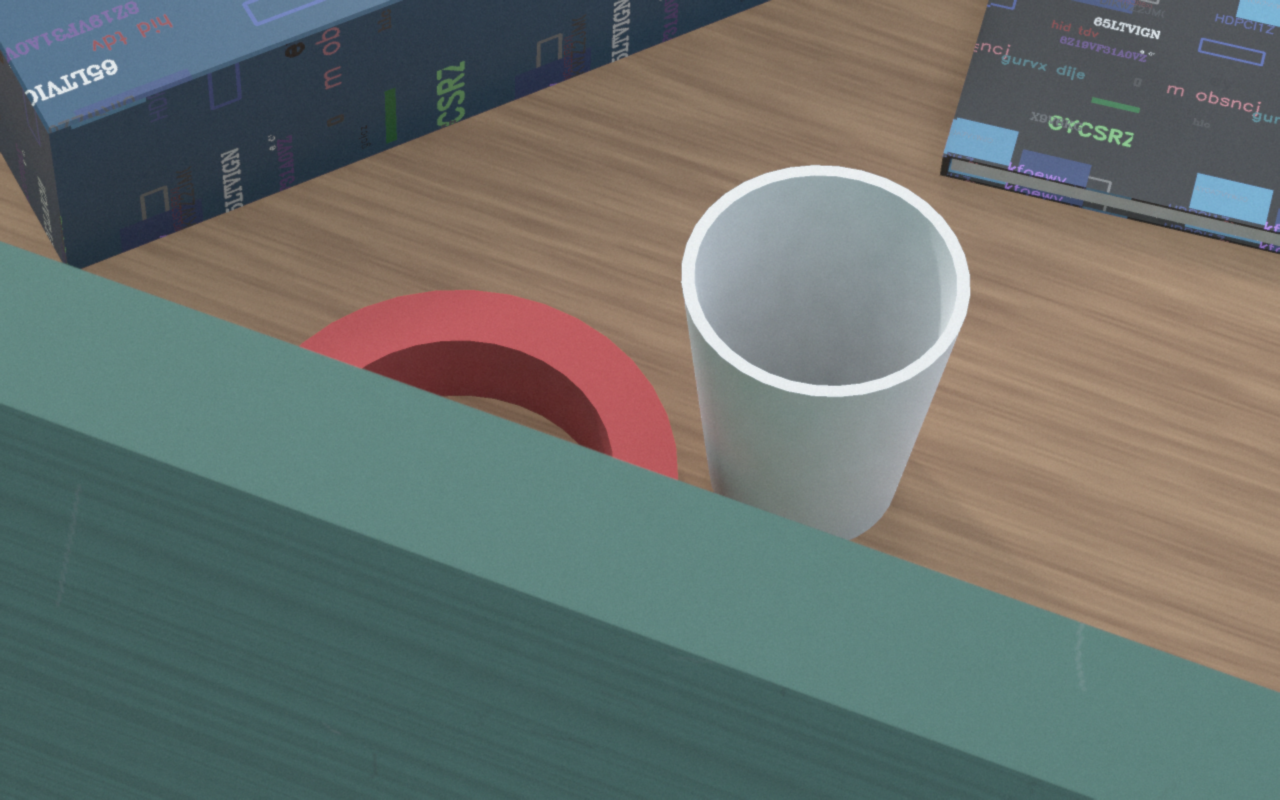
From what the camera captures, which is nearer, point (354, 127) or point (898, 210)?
point (898, 210)

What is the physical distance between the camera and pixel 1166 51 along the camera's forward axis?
1064mm

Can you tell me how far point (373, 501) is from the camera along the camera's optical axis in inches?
16.80

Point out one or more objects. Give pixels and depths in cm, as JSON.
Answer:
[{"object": "cup", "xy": [823, 319], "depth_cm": 98.0}]

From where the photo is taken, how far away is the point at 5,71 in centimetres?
99.2

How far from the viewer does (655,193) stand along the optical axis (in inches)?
40.99

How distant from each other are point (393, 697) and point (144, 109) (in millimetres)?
552

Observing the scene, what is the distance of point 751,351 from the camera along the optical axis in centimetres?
98.2

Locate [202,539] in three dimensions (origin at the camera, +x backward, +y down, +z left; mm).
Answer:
(-439, 16, 49)

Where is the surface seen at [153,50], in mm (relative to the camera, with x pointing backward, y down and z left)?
(-987, -88, 122)

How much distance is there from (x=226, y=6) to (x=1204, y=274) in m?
0.264

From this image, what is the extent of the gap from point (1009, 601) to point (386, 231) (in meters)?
0.622

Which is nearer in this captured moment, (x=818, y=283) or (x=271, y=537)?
(x=271, y=537)

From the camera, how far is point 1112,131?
3.435ft

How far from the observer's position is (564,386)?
98.1 cm

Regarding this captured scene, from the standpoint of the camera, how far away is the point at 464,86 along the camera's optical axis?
104.1 cm

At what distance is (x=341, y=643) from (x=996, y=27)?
648 mm

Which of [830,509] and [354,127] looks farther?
[354,127]
